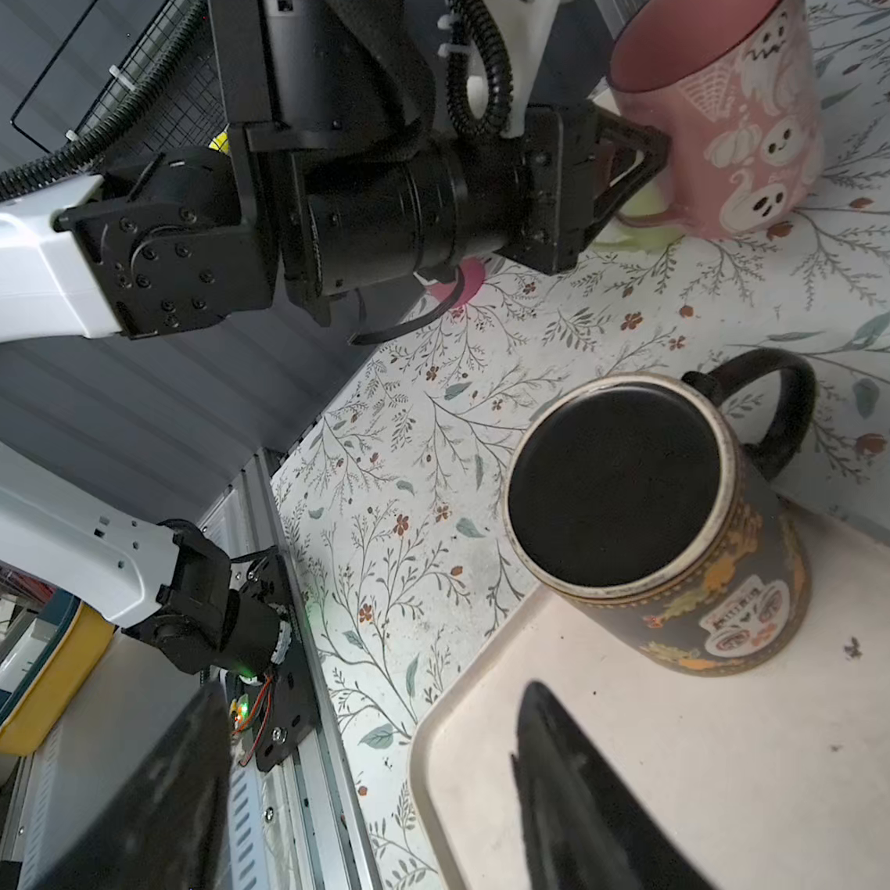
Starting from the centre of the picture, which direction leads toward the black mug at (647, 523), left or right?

right

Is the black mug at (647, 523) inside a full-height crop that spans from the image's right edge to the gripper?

yes

